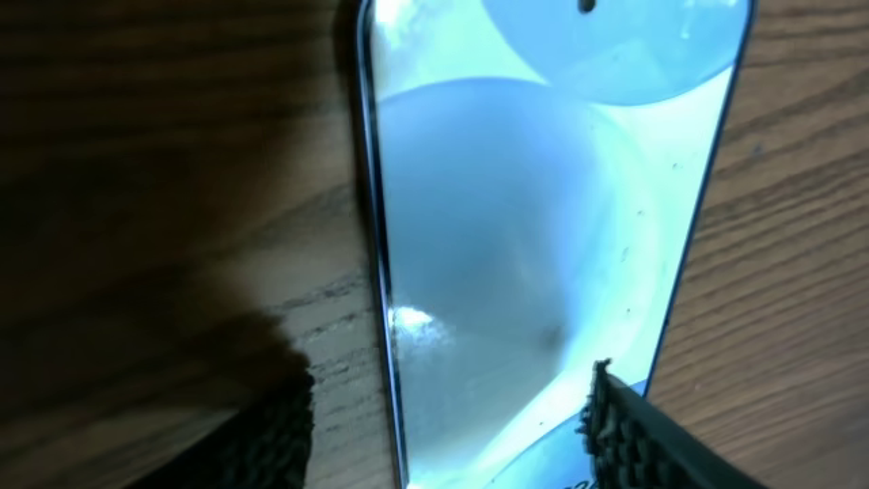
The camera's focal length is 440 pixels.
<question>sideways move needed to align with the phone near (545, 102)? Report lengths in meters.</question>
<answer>0.019 meters to the right</answer>
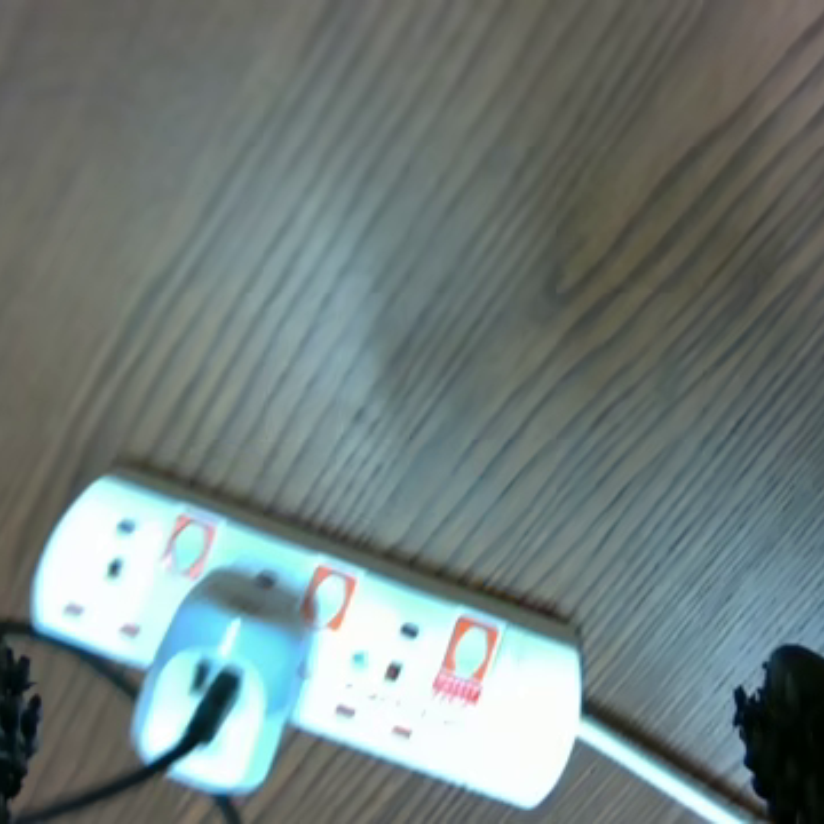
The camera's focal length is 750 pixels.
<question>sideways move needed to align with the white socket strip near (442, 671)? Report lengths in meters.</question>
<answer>0.013 meters to the right</answer>
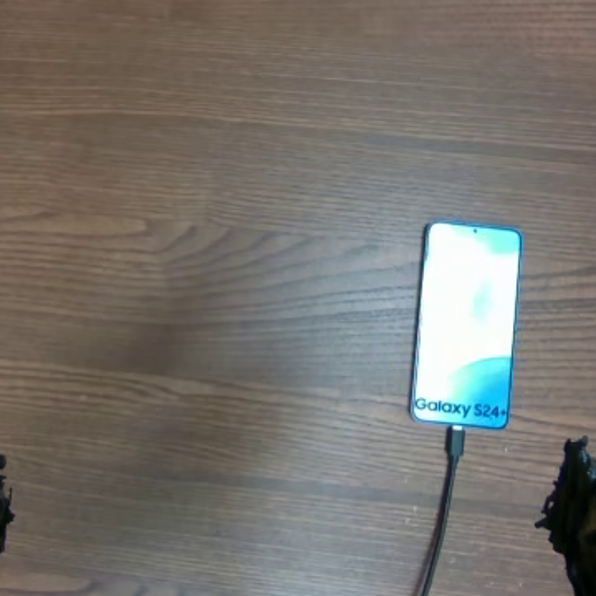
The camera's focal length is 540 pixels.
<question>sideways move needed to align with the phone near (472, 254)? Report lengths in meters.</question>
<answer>0.164 meters to the right</answer>
